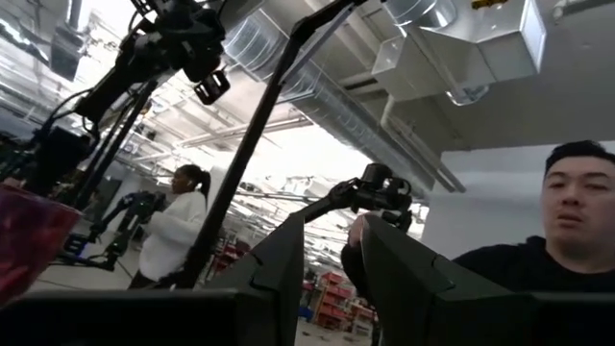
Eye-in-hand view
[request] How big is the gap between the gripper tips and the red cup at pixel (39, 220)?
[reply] approximately 292 mm
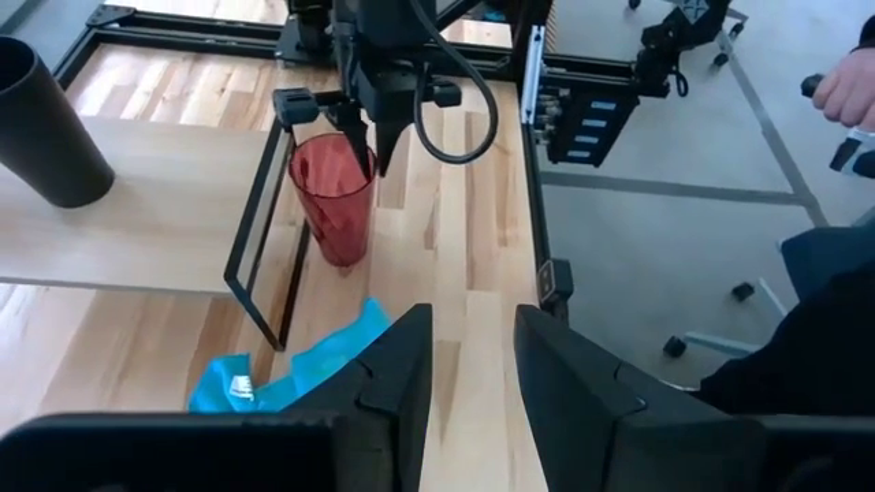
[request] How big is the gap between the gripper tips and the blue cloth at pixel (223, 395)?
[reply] approximately 429 mm
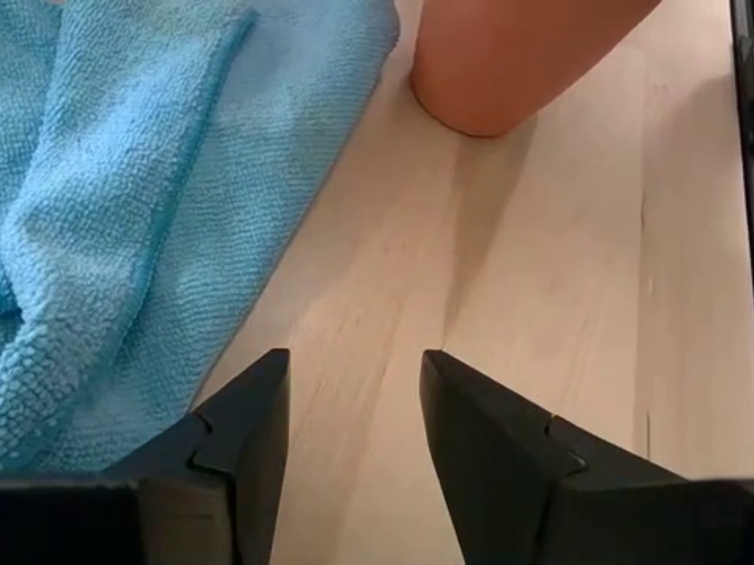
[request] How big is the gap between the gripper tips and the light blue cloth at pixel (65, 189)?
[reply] approximately 94 mm
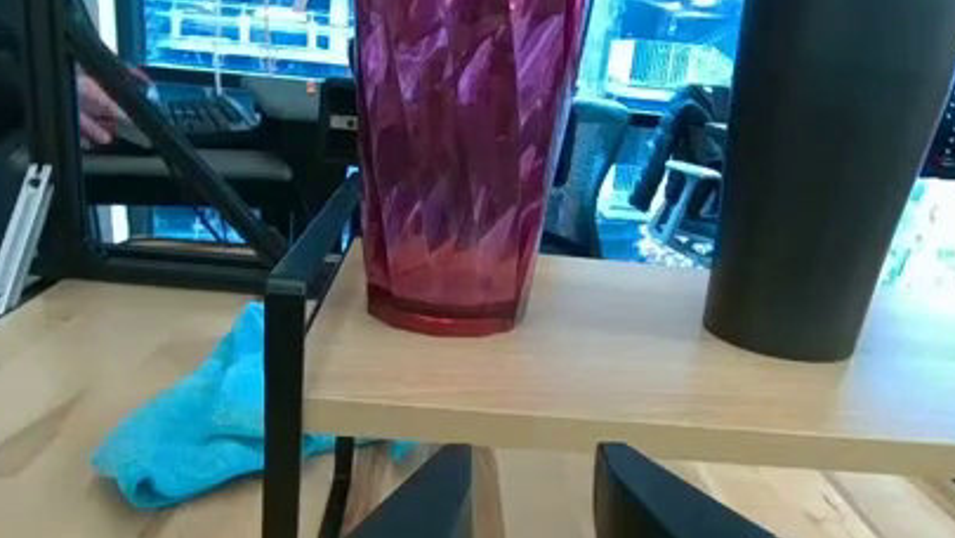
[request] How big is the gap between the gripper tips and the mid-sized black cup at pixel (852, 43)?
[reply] approximately 204 mm
